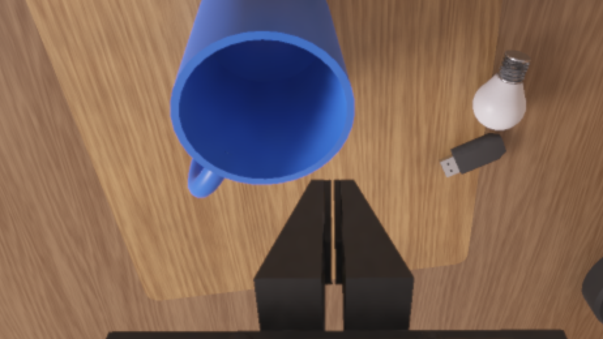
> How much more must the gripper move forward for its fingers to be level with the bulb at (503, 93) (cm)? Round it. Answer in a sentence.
The axial distance from the jaws to the bulb at (503, 93) is 12cm.
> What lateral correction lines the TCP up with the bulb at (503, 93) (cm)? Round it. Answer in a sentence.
The off-center distance of the bulb at (503, 93) from the gripper centerline is 9cm to the right.
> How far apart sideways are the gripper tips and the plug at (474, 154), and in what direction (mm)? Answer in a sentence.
The side offset from the fingertips to the plug at (474, 154) works out to 88mm to the right.
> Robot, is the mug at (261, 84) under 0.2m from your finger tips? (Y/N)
Y.
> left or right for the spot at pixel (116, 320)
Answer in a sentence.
Aligning the TCP with the spot at pixel (116, 320) requires a shift to the left.
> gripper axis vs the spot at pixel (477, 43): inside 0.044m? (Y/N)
N.
